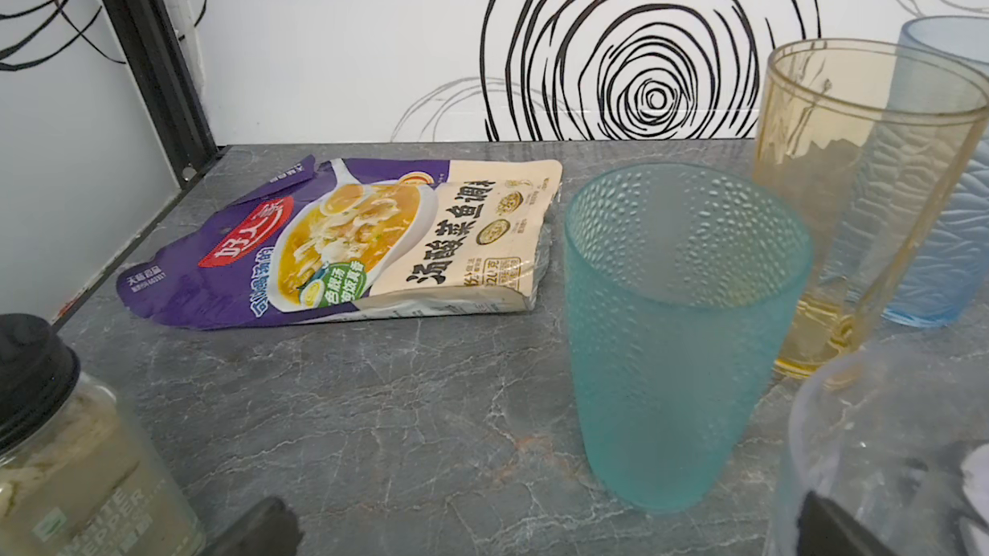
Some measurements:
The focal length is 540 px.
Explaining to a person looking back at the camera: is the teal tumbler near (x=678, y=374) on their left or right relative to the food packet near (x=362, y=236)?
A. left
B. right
A. left
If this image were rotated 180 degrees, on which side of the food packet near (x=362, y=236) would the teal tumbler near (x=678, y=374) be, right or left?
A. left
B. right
A. left
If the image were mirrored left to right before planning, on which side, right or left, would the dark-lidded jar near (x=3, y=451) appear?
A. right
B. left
A. right
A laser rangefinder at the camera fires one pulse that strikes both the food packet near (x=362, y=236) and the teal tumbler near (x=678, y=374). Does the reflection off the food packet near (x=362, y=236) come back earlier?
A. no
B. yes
A. no
